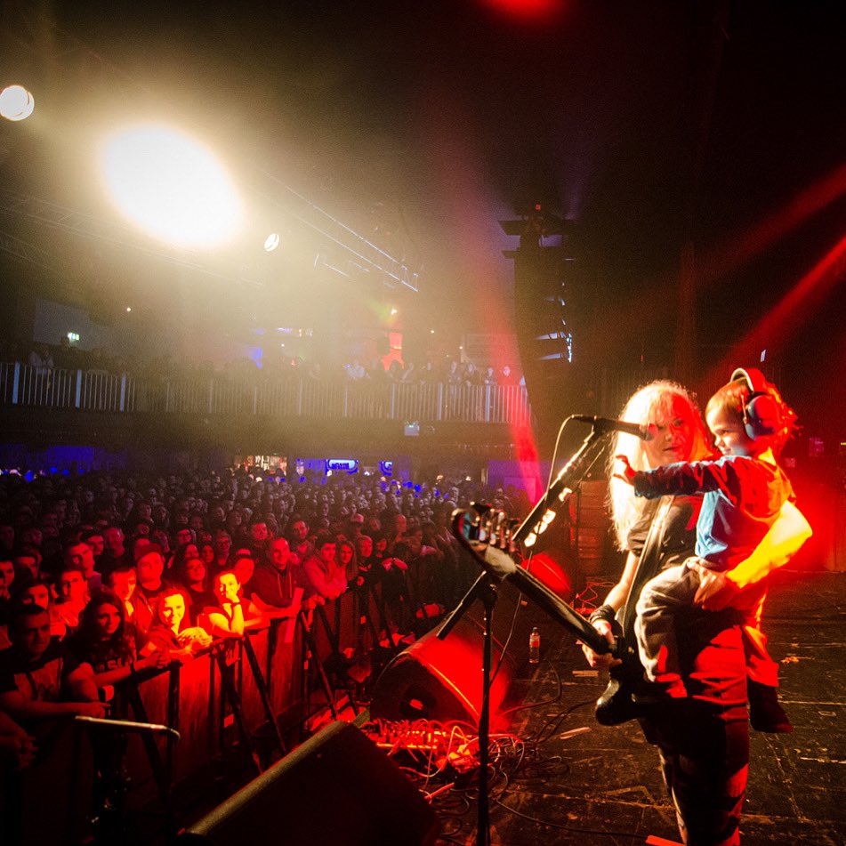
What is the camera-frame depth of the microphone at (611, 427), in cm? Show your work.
Opposite edges: (569, 418), (654, 434)
True size across the line of sight ≈ 27.0 cm
Apparent size = √((654 − 569)² + (434 − 418)²) = 86 px
Focal length ≈ 670 px
Depth = focal length × true size ÷ apparent size = 670 × 27.0 ÷ 86 = 210.3 cm
